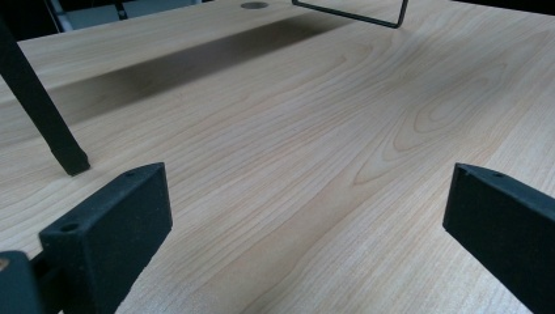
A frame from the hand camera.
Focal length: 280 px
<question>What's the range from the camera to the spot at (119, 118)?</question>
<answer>It's about 0.195 m away.</answer>
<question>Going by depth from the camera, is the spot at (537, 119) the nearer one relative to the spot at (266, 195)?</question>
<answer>no</answer>
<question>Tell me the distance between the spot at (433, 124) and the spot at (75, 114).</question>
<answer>Estimated: 0.247 m.</answer>
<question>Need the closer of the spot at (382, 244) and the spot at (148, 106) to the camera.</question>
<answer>The spot at (382, 244) sits closer.</answer>
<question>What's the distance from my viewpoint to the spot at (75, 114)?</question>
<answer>0.200 m or so.</answer>
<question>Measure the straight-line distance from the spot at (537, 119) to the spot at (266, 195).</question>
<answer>~0.190 m</answer>
